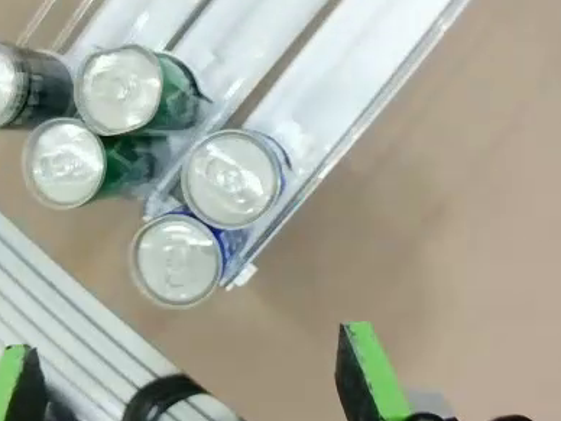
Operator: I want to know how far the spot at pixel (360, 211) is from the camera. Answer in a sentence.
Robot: Seen from the camera, the spot at pixel (360, 211) lies at a depth of 40.4 centimetres.
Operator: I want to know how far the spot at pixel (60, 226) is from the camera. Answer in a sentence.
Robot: Seen from the camera, the spot at pixel (60, 226) lies at a depth of 42.4 centimetres.
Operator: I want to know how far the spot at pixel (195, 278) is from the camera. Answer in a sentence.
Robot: Seen from the camera, the spot at pixel (195, 278) lies at a depth of 27.5 centimetres.
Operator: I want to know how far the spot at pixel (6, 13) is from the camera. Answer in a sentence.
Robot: Seen from the camera, the spot at pixel (6, 13) lies at a depth of 40.6 centimetres.
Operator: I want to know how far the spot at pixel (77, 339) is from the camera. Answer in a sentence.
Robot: Seen from the camera, the spot at pixel (77, 339) lies at a depth of 58.9 centimetres.
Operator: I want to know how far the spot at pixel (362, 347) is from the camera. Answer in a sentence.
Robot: Seen from the camera, the spot at pixel (362, 347) lies at a depth of 13.2 centimetres.
